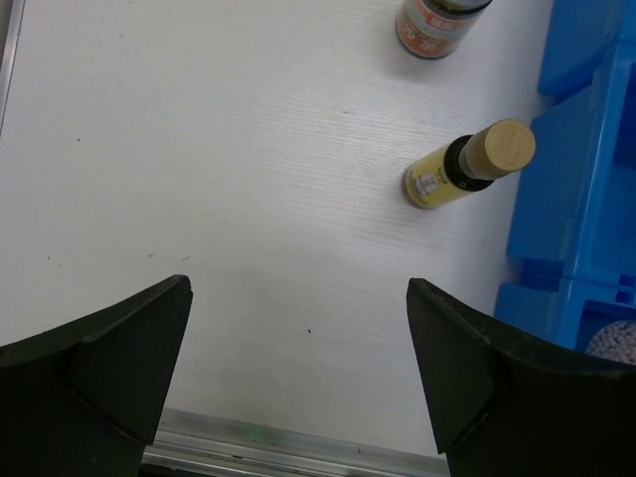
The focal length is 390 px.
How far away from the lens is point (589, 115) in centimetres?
26.3

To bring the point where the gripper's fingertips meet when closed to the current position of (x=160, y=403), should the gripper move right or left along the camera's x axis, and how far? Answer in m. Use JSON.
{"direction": "left", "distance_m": 0.043}

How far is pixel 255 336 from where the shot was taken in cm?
35.5

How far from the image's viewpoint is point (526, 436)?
67 millimetres

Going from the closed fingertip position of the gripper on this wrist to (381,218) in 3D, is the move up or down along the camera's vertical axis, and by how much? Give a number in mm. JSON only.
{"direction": "up", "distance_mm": 39}

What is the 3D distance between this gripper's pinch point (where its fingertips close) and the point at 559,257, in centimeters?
20.9

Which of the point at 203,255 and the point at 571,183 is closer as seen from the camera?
the point at 571,183

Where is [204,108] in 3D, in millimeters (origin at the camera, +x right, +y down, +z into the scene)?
(-97, -122, 354)

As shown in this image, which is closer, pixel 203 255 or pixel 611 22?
pixel 611 22

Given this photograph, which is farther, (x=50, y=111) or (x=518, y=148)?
(x=50, y=111)

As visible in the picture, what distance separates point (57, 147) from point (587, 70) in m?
0.45

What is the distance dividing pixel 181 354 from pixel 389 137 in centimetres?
27.3

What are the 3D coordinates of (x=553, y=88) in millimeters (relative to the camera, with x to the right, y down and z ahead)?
(212, -134, 338)

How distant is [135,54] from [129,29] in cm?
2.4

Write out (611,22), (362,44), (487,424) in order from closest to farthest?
(487,424), (611,22), (362,44)

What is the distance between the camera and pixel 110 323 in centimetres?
9.6

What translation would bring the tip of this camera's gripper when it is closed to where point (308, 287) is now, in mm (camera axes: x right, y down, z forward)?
(4, 24, 205)

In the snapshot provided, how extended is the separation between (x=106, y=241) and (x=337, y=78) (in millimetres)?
258

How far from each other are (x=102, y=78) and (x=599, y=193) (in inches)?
16.02

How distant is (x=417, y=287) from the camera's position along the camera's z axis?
5.31 inches

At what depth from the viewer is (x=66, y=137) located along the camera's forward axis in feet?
1.16

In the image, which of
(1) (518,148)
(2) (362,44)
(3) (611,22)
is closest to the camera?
(1) (518,148)

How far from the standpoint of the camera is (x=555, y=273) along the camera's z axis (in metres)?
0.28

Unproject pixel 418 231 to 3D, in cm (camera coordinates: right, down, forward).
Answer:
(9.8, -1.0, 35.4)

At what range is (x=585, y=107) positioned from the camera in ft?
0.89

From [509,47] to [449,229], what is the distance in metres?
0.18

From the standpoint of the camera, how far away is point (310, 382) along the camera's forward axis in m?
0.35
